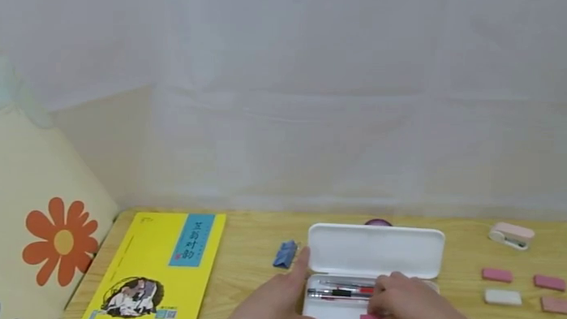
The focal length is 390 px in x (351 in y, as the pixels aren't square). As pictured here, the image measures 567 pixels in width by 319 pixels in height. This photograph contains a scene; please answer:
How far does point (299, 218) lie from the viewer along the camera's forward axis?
0.71 meters

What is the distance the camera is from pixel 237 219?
2.326 ft

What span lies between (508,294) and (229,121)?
1.690 feet

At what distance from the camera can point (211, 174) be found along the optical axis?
0.68 metres

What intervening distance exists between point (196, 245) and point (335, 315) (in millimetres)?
266

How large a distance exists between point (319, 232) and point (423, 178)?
0.666 feet

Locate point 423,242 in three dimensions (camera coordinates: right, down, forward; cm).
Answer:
(20.9, 13.6, 56.3)

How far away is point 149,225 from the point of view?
709mm

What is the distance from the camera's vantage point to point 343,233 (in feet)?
1.89

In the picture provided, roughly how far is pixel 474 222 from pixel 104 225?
65.3 centimetres

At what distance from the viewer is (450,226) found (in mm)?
667

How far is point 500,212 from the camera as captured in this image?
2.124 feet

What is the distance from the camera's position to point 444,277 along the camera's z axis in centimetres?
58.9

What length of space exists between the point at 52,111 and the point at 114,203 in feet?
0.73

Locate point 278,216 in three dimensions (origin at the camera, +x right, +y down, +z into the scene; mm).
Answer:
(-8, 113, 712)

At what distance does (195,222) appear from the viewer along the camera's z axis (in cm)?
70.6

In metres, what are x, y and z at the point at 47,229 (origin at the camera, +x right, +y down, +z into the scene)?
(-0.331, 0.111, 0.586)

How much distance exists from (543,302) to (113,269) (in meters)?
0.67
